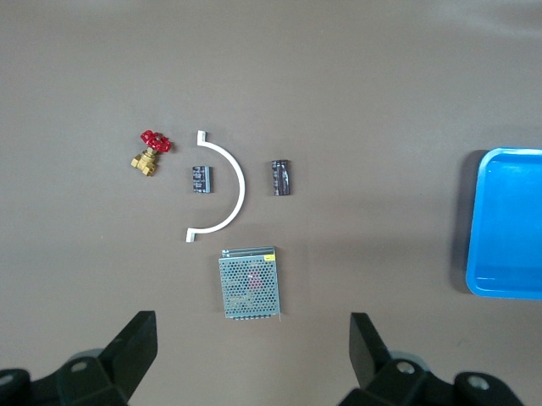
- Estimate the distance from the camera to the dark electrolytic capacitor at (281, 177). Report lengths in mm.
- Around 573 millimetres
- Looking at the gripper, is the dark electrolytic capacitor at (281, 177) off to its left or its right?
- Right
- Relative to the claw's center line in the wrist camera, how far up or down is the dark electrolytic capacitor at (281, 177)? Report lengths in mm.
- 77 millimetres up
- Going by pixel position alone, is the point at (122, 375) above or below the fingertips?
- Below
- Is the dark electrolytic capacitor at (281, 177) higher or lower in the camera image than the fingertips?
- Higher
